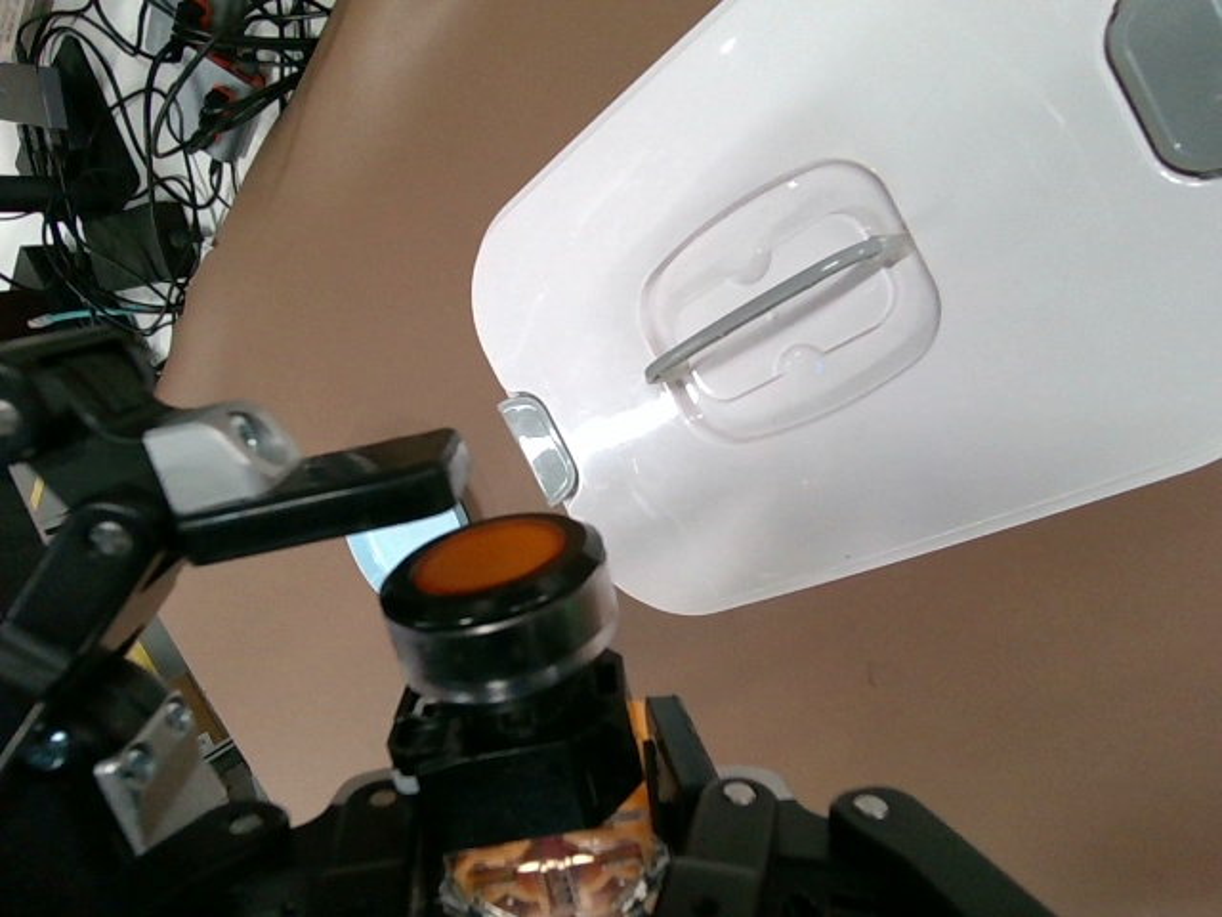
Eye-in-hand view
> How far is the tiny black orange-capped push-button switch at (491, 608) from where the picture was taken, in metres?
Estimated at 0.105 metres.
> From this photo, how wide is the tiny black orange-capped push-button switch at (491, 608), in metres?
Something like 0.036 metres.
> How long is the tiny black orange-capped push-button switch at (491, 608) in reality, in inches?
Best guess, 2.1 inches.
